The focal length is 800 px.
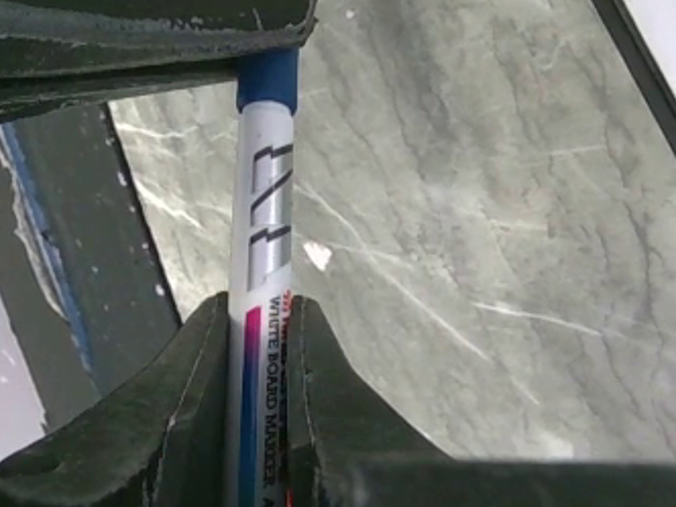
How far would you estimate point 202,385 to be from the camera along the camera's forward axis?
10.3 centimetres

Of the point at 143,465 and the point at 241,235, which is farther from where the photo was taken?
the point at 241,235

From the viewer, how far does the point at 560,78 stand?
16.9 centimetres

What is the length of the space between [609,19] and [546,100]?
1.52 inches

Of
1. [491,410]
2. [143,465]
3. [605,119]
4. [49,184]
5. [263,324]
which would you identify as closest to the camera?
[143,465]

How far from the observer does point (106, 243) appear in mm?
291

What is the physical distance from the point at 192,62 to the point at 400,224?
8.8 cm

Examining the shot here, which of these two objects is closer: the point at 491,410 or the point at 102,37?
the point at 102,37

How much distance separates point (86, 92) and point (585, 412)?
0.137 m

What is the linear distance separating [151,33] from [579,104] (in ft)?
0.312

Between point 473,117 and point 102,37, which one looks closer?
point 102,37

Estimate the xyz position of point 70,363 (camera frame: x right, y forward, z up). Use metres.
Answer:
(-0.112, 0.331, -0.046)

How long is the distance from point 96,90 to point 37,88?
0.011 meters

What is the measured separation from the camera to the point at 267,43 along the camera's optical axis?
13.4 cm

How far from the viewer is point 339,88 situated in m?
0.205

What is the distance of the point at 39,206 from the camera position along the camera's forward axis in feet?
1.010

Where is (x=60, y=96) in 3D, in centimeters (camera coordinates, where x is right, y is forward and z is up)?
(-4.2, 11.8, 2.4)

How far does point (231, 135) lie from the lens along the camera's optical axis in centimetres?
23.6

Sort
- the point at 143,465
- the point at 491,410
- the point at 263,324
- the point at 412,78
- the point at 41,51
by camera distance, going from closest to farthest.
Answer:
the point at 143,465
the point at 41,51
the point at 263,324
the point at 412,78
the point at 491,410

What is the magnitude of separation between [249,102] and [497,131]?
68 millimetres

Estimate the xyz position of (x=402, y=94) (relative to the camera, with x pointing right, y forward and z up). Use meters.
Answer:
(0.015, 0.193, 0.039)

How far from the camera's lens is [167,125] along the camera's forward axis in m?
0.249

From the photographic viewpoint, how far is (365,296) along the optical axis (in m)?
0.224
